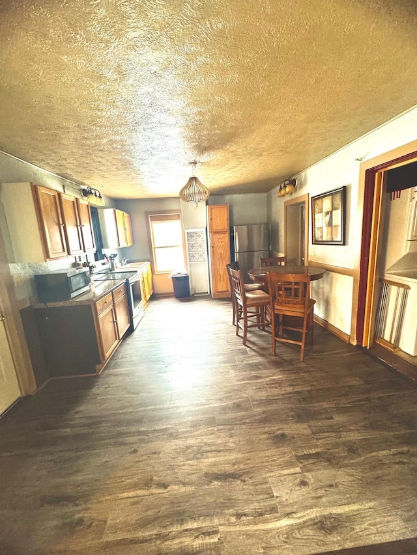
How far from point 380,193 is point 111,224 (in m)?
4.11

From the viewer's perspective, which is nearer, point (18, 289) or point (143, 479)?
point (143, 479)

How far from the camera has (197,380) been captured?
7.22 ft

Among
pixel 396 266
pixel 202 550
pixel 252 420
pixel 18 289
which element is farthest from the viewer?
pixel 396 266

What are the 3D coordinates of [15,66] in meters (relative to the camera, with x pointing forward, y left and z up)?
(1.04, 0.96, 1.05)

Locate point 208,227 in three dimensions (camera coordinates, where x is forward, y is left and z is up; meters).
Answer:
(4.86, 0.01, 1.16)

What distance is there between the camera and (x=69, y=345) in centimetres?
237

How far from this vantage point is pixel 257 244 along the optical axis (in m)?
4.82

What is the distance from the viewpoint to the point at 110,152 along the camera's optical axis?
223 centimetres

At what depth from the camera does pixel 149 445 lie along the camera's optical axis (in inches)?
60.7

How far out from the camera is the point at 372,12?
0.91m

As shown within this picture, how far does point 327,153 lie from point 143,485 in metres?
3.73

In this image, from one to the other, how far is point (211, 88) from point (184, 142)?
84 cm

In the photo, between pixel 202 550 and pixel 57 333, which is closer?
pixel 202 550

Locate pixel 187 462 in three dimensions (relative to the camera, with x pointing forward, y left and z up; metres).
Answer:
(1.40, 0.14, -1.24)

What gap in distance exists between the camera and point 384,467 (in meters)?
1.31

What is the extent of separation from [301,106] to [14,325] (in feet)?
10.4

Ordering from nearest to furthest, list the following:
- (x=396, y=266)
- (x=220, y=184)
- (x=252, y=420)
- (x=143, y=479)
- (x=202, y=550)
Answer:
(x=202, y=550) → (x=143, y=479) → (x=252, y=420) → (x=396, y=266) → (x=220, y=184)

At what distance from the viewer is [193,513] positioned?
1.14m

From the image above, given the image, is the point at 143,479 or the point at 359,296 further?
the point at 359,296

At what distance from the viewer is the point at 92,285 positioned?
114 inches

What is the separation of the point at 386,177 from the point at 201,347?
2.94 m

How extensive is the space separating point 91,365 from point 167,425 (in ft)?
4.13
